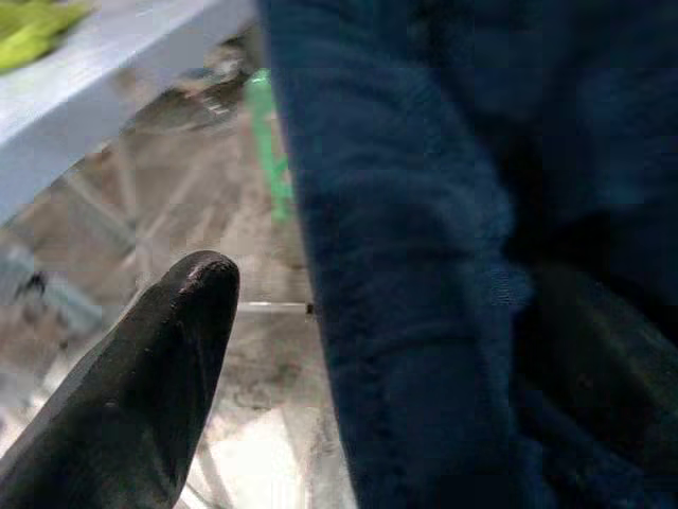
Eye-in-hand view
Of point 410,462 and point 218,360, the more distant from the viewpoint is point 218,360.
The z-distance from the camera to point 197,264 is 8.8 cm.
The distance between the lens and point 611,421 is 6.7 cm.
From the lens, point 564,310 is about 7.9 cm away.
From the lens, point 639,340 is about 6.8 cm away.
